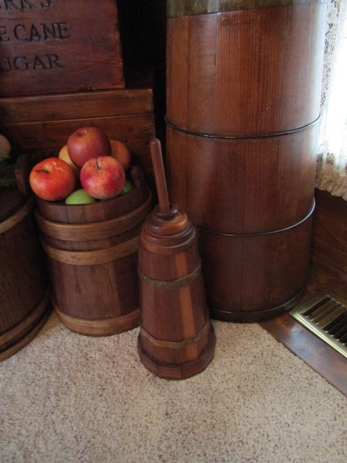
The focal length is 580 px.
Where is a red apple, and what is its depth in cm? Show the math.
Location: (103, 177)
Opposite edges: (80, 172), (125, 182)
Size in pixels = √((125 - 80)² + (182 - 172)²) = 46 px
Real size ≈ 7.3 cm
Depth = focal length × real size / size in pixels = 580 × 7.3 / 46 = 92.0 cm
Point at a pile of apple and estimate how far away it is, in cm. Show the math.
Location: (84, 169)
Opposite edges: (31, 186), (130, 155)
Size in pixels = √((130 - 31)² + (186 - 155)²) = 104 px
Real size ≈ 17.0 cm
Depth = focal length × real size / size in pixels = 580 × 17.0 / 104 = 94.8 cm
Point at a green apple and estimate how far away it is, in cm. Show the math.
Location: (80, 197)
Opposite edges: (66, 198), (94, 197)
Size in pixels = √((94 - 66)² + (198 - 197)²) = 28 px
Real size ≈ 4.6 cm
Depth = focal length × real size / size in pixels = 580 × 4.6 / 28 = 95.3 cm
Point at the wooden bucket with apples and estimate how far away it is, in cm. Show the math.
Location: (96, 258)
Opposite edges: (89, 334), (132, 168)
Size in pixels = √((132 - 89)² + (334 - 168)²) = 171 px
Real size ≈ 29.1 cm
Depth = focal length × real size / size in pixels = 580 × 29.1 / 171 = 98.7 cm
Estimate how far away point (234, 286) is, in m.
1.007
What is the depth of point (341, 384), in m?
0.928
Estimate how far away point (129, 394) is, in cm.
93.6
